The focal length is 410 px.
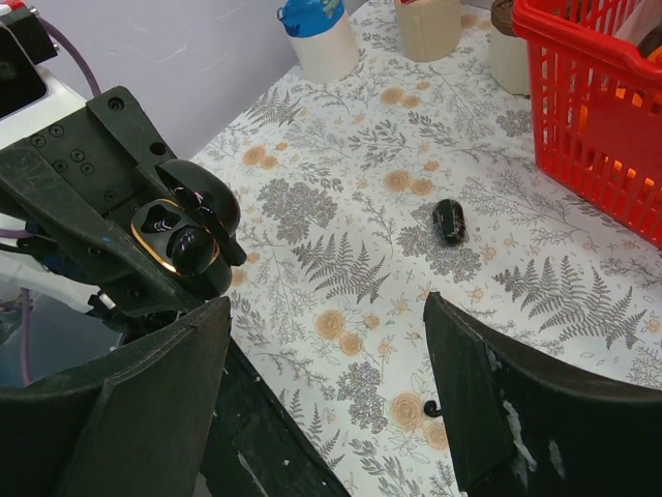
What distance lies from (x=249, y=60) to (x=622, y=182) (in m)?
0.691

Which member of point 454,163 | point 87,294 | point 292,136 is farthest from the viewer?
point 292,136

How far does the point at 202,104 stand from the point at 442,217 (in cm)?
54.5

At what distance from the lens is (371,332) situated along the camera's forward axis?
20.45 inches

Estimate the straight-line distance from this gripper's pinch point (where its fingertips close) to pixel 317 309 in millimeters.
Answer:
415

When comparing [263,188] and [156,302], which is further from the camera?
[263,188]

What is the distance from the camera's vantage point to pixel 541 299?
1.547 feet

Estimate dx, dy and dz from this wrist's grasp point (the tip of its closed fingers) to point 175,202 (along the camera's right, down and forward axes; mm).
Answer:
(-70, -42, 35)

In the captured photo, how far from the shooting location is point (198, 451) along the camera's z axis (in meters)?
0.113

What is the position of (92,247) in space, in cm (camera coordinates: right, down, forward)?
(-11.8, -0.3, 19.9)

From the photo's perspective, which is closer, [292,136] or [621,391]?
[621,391]

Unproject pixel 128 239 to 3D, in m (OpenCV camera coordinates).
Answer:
(-0.090, -0.006, 0.180)

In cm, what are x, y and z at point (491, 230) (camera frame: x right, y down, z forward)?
(21.0, -3.0, 53.0)

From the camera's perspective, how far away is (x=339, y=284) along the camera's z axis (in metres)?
0.566

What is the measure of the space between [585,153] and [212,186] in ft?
1.409

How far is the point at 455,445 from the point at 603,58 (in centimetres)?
34.3

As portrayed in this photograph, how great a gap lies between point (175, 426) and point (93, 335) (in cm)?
68.0

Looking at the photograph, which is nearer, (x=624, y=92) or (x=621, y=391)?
(x=621, y=391)

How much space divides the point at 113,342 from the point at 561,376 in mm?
705

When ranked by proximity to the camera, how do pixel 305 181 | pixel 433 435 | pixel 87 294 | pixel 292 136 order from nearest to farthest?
1. pixel 433 435
2. pixel 87 294
3. pixel 305 181
4. pixel 292 136

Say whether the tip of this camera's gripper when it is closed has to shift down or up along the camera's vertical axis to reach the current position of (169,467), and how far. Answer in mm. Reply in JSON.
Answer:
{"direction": "down", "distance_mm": 30}

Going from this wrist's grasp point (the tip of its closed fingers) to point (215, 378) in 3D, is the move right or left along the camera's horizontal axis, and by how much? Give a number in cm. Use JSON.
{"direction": "left", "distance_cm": 3.6}

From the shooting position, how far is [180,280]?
16.6cm

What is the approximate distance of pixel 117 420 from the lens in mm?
71

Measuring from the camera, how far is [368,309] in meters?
0.535

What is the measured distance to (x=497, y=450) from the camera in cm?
8.5

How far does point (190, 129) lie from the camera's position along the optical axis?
2.685ft
